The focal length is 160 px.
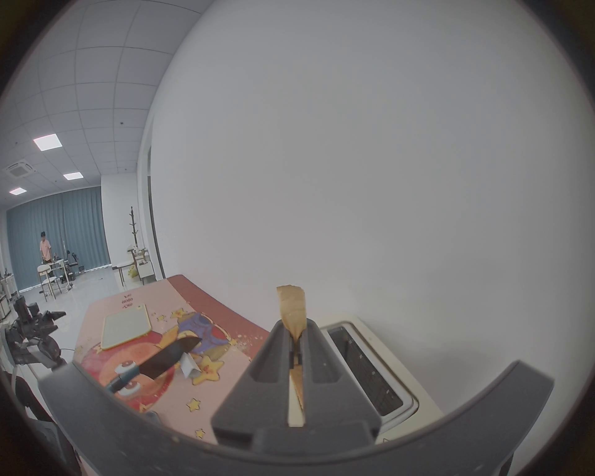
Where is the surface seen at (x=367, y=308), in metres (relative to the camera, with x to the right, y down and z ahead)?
(0.112, 0.113, 0.232)

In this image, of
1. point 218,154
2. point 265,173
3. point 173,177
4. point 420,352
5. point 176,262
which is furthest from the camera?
point 176,262

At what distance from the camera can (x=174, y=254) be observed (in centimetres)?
90.9

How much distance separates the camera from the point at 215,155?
1.363 feet

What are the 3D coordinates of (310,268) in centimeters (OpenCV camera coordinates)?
(2.3, 5.5, 28.5)

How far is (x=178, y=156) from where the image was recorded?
0.617 m

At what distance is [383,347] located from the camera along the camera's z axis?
163mm

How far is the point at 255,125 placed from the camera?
0.303m

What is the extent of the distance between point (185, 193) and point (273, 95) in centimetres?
56.7

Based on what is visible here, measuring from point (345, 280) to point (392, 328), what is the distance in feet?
0.368

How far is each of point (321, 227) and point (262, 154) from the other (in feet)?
0.656

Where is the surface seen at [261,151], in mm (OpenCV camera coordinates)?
(-75, -180, 307)

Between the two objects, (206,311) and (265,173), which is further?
(206,311)

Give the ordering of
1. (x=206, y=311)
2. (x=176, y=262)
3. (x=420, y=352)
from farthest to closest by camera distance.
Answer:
(x=176, y=262), (x=206, y=311), (x=420, y=352)

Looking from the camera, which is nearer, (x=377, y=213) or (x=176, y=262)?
(x=377, y=213)

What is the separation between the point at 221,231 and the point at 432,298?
0.511 meters

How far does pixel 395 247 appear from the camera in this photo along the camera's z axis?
0.197m

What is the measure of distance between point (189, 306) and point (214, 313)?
13.2 centimetres

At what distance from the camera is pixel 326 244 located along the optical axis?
0.259m

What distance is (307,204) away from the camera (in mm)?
268

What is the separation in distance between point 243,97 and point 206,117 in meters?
0.219

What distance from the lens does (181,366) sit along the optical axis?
10.07 inches

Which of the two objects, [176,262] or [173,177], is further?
[176,262]
